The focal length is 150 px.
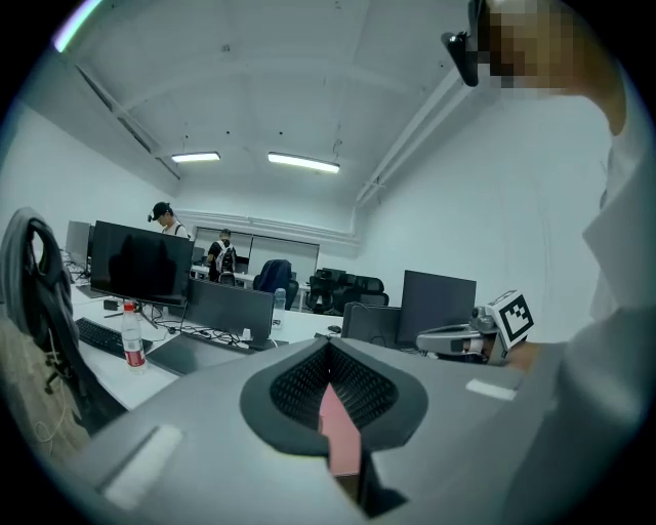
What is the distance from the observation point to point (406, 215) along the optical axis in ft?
6.818

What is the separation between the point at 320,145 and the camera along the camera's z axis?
2460 millimetres

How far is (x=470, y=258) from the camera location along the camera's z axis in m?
1.026

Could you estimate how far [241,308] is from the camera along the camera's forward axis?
0.697 meters

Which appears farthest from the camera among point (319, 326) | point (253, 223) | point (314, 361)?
point (253, 223)

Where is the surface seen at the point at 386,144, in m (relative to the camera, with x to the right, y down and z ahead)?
(1.041, -2.034, 2.185)

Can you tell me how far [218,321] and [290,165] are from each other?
3413 mm

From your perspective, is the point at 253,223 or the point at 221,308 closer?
the point at 221,308

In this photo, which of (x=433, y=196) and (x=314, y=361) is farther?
(x=433, y=196)

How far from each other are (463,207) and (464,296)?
3.030 ft

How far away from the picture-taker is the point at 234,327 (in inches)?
27.05

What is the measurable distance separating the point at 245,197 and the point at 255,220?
2.488 ft

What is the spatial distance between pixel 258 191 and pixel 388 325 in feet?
12.688

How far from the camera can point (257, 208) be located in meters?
3.367

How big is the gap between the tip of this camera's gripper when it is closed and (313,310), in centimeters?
297.3

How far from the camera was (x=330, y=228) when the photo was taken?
3509 millimetres

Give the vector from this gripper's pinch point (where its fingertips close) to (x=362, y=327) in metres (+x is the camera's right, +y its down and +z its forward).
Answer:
(0.178, 0.285, 0.645)

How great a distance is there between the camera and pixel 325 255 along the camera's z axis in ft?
12.749

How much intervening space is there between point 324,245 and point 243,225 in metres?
2.070

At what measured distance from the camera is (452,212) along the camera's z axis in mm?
1257

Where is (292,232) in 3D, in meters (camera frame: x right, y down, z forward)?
(-0.807, -0.720, 3.629)

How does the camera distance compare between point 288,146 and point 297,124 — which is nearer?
point 297,124

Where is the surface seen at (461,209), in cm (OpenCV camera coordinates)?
(127.5, -49.6, 114.5)

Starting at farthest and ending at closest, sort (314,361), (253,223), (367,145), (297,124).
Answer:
(253,223)
(367,145)
(297,124)
(314,361)

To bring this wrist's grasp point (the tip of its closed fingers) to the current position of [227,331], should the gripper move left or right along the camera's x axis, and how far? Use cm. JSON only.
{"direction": "left", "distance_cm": 51.8}

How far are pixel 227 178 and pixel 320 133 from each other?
105.69 inches

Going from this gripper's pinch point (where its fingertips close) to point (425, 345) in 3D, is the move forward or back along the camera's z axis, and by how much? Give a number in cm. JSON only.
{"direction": "forward", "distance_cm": 9.5}
